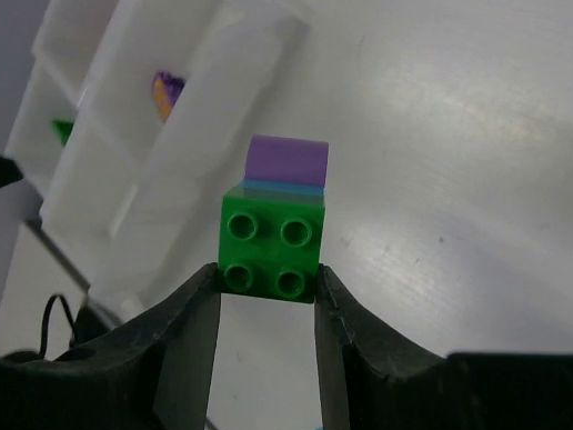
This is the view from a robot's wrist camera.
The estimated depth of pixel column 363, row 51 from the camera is 335 mm.
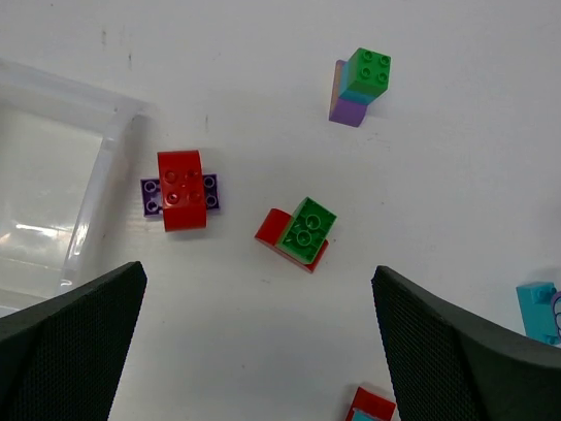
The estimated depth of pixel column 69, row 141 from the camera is 336 mm.
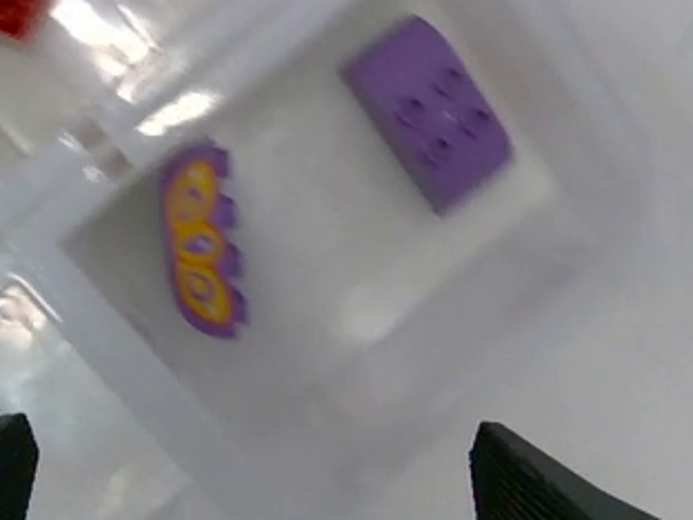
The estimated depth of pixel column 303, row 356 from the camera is 318 mm.
